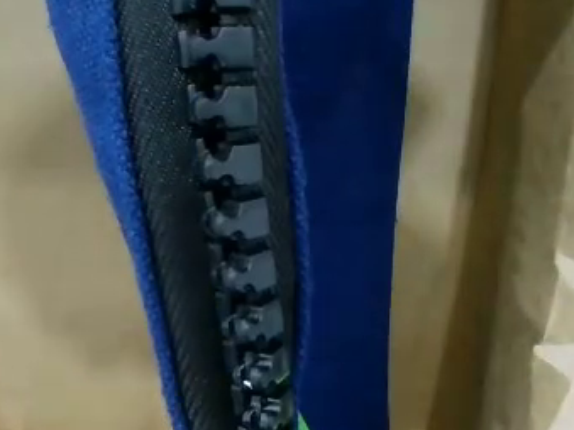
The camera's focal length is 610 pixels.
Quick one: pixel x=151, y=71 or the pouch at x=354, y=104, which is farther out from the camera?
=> the pouch at x=354, y=104
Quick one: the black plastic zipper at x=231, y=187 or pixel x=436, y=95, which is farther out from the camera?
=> pixel x=436, y=95
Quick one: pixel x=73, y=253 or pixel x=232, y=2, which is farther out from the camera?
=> pixel x=73, y=253
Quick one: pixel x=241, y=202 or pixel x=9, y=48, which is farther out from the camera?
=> pixel x=9, y=48
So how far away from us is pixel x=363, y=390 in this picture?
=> about 0.203 m
